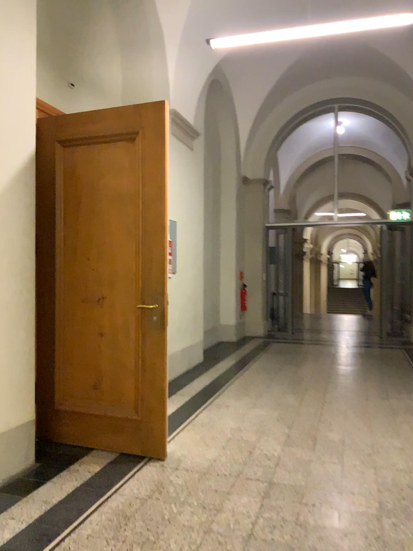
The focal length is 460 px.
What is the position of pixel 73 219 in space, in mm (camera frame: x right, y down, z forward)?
(-949, -357, 3273)

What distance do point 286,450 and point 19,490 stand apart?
1.68 meters

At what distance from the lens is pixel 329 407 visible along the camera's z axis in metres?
4.06

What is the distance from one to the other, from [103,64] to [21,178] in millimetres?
2149

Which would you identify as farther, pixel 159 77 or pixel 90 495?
pixel 159 77

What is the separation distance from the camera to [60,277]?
3.31 metres

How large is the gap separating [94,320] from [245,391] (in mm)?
1952

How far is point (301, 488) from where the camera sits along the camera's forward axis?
8.38ft

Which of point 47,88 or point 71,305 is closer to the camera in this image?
point 71,305

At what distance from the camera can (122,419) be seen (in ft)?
10.3

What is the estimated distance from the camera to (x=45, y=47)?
3.60 m

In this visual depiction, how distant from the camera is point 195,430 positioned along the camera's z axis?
3.47 m

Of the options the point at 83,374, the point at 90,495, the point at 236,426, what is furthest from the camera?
the point at 236,426

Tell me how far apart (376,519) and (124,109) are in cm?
285

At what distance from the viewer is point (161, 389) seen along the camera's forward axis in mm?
3049

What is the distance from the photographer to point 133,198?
10.2 ft

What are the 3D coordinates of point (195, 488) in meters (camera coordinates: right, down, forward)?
(-0.06, 1.23, 2.56)

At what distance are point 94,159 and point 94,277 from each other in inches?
32.9

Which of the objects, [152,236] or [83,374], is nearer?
[152,236]

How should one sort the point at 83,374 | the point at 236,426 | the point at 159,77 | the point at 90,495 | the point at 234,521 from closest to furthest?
the point at 234,521
the point at 90,495
the point at 83,374
the point at 236,426
the point at 159,77

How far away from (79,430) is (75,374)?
15.5 inches

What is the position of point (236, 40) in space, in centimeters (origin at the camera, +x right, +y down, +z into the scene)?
(24, -178, 356)

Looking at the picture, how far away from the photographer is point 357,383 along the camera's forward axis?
4844 mm
